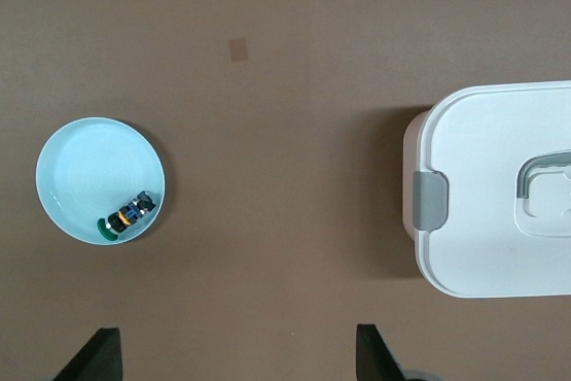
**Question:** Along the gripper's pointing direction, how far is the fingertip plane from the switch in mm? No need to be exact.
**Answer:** Still 389 millimeters.

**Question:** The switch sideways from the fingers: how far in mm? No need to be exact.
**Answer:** 184 millimeters left, approximately.

